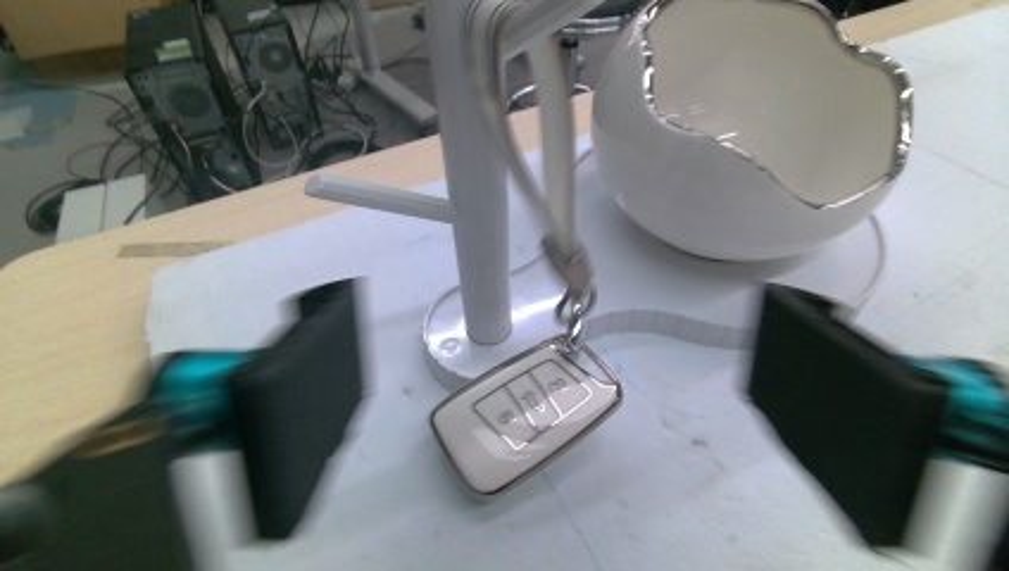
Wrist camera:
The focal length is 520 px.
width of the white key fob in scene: 0.040m
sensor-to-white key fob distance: 0.189m
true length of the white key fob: 0.071m
